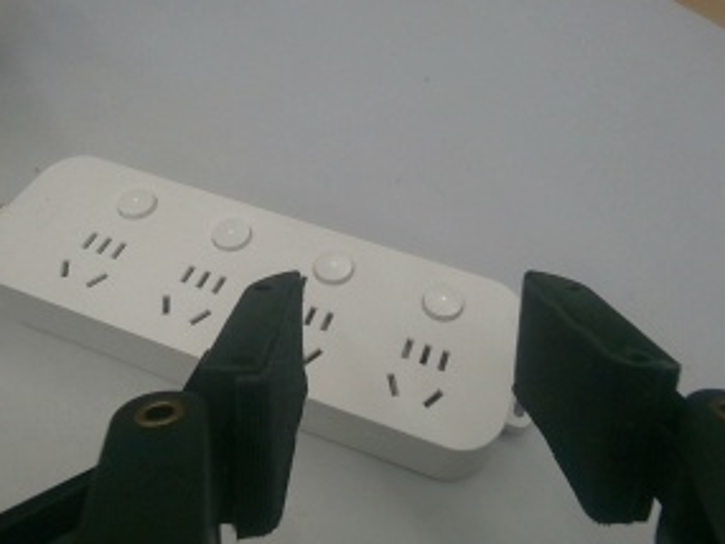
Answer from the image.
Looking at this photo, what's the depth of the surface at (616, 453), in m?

The camera is 0.075 m from the surface at (616, 453).

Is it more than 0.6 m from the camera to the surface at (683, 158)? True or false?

false

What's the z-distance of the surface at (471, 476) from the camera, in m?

About 0.197 m.

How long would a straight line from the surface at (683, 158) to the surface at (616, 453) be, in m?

I'd say 0.280 m.

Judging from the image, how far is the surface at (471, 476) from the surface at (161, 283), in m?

Roughly 0.131 m in a straight line.

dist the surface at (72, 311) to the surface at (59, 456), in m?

0.052 m or so.

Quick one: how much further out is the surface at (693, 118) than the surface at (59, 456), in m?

The surface at (693, 118) is farther by 0.132 m.

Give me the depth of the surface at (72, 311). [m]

Estimated at 0.191 m.

